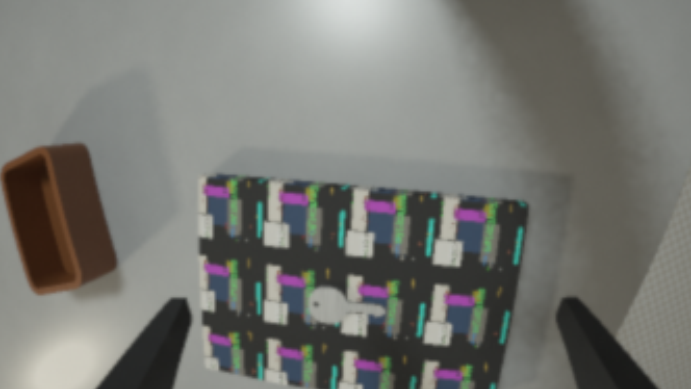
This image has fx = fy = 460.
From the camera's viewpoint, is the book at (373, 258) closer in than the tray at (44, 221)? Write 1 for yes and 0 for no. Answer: 1
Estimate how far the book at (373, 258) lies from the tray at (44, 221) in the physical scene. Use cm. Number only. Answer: 29.2
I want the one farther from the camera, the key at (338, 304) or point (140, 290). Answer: point (140, 290)
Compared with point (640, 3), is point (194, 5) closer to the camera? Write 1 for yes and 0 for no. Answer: 0
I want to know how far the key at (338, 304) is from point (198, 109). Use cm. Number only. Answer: 16.7
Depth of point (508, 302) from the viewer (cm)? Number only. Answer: 26.9
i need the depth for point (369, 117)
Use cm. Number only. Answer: 28.7
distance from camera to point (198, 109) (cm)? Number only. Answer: 31.0
